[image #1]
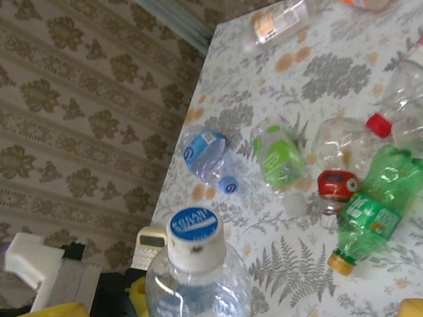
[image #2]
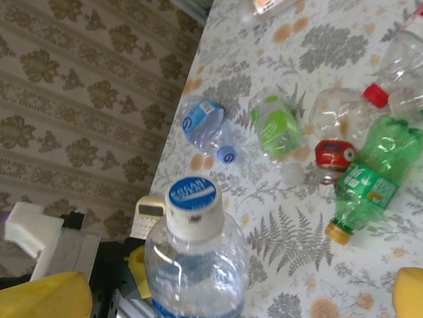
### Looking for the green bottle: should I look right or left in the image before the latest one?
right

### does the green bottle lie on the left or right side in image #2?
right

